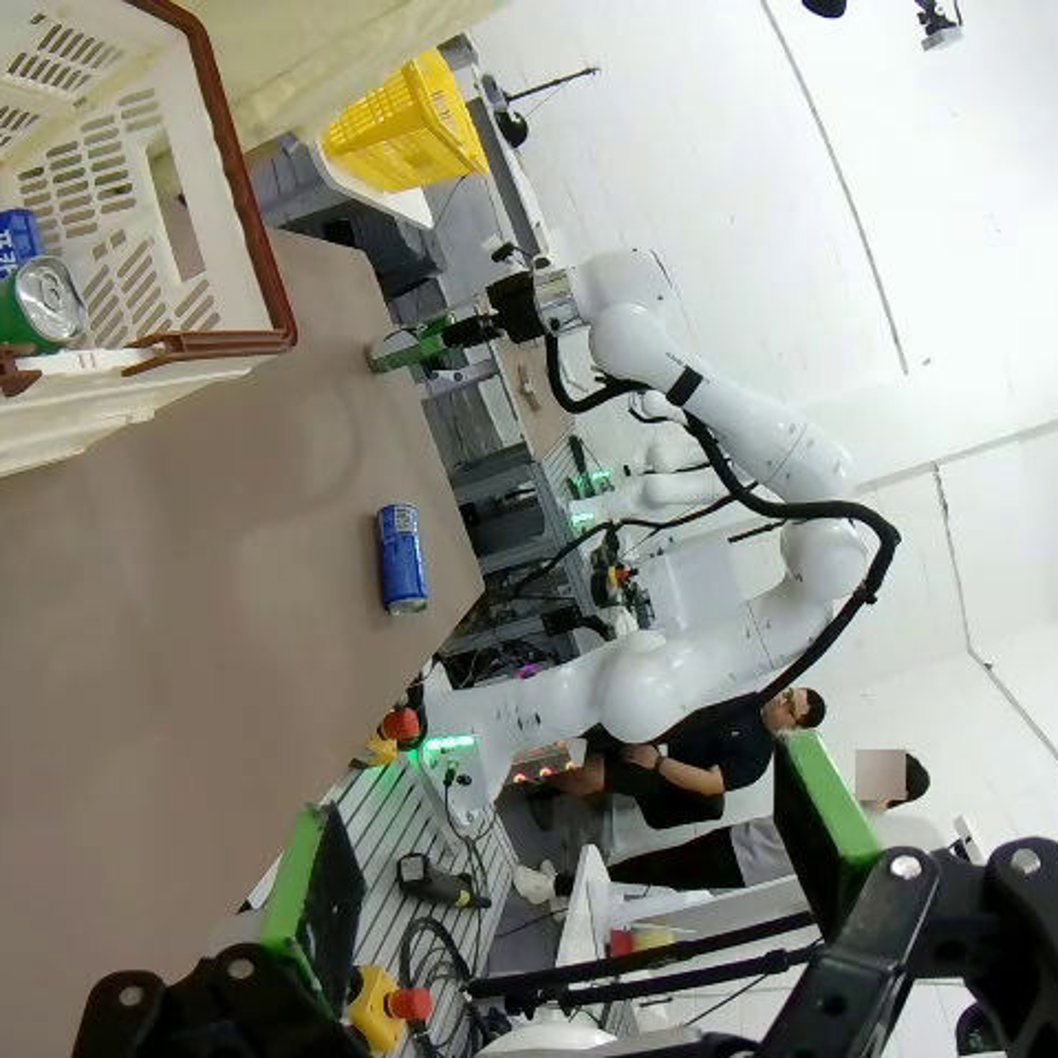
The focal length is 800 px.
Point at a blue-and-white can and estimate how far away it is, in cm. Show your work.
Position in the image: (400, 554)
Edge pixels: (393, 503), (406, 608)
Span in the image = sqrt((406 - 393)^2 + (608 - 503)^2) = 106 px
Real span ≈ 13.6 cm
Distance = focal length * real span / span in the image = 800 * 13.6 / 106 = 102.6 cm
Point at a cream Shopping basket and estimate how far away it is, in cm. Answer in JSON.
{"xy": [236, 223], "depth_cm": 44.9}
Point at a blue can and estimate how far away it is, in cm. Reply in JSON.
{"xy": [7, 241], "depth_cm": 42.9}
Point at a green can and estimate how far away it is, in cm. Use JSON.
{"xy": [7, 311], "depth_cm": 32.9}
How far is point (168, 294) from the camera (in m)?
0.469
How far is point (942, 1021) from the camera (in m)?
2.223
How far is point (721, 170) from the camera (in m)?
4.223
